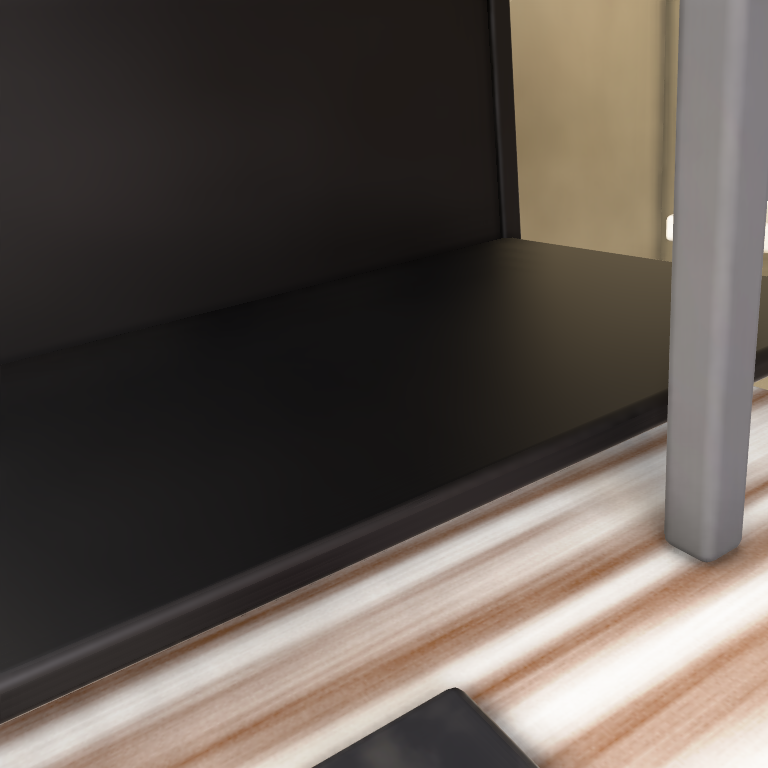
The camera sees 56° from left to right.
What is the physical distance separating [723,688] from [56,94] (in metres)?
0.539

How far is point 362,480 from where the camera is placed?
31.4 cm

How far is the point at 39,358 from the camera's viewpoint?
1.788 feet

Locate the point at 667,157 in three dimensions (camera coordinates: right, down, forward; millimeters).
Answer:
(528, -422, 1352)

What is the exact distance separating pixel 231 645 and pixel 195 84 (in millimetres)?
427

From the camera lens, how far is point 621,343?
0.430 metres

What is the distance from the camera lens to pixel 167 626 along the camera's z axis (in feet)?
0.815

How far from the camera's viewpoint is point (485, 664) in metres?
0.298

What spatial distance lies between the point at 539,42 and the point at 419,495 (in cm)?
106.2

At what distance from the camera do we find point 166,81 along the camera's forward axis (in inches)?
21.65

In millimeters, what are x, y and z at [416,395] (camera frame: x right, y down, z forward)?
(18, 6, 394)

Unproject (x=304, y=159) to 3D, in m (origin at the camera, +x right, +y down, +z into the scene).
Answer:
(-0.068, -0.192, 0.622)

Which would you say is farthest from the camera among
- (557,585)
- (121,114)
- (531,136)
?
(531,136)

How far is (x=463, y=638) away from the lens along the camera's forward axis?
0.314 m

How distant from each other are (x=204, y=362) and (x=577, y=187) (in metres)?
0.966

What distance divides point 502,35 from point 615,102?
67.3cm

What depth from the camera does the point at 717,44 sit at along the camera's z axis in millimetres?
260

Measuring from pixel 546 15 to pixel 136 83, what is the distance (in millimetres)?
829

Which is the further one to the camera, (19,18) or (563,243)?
(563,243)

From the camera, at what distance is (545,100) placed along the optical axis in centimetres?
118.8

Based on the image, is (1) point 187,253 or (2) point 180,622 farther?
(1) point 187,253

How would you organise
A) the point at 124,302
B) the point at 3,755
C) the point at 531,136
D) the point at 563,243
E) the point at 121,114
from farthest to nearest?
the point at 563,243
the point at 531,136
the point at 124,302
the point at 121,114
the point at 3,755
